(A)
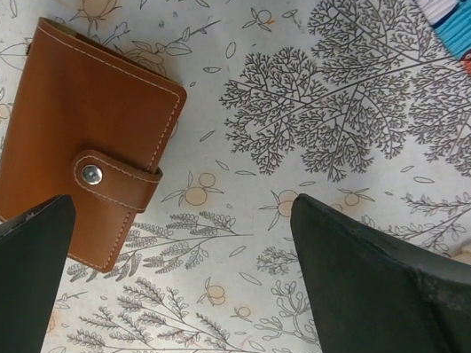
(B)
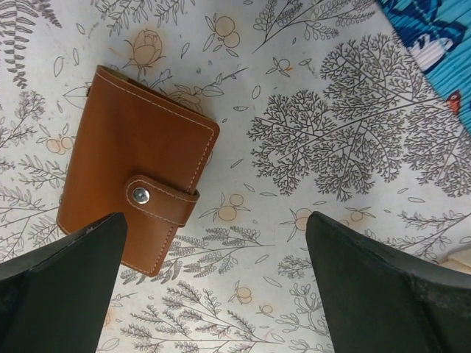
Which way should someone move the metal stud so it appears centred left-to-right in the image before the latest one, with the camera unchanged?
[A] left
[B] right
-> [B] right
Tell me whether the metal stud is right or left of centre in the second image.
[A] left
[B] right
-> [A] left
